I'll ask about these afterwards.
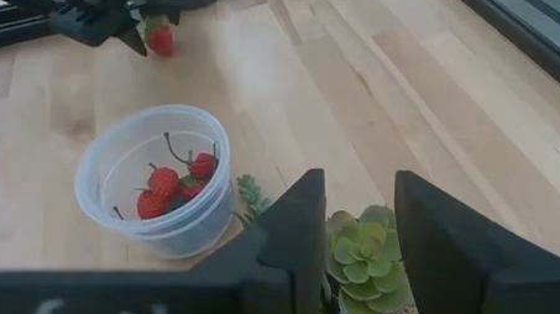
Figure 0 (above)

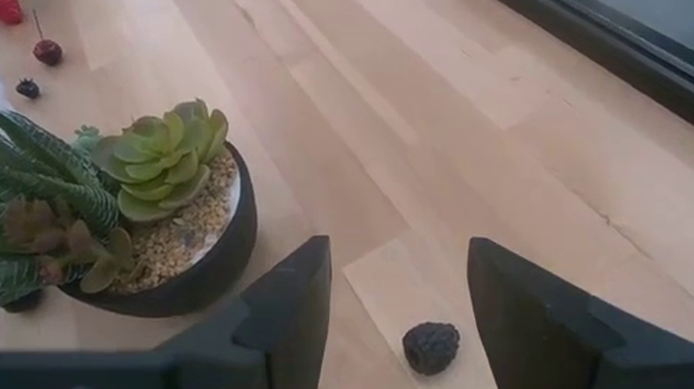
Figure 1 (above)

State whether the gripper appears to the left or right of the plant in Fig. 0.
Left
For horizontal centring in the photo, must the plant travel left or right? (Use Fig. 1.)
Right
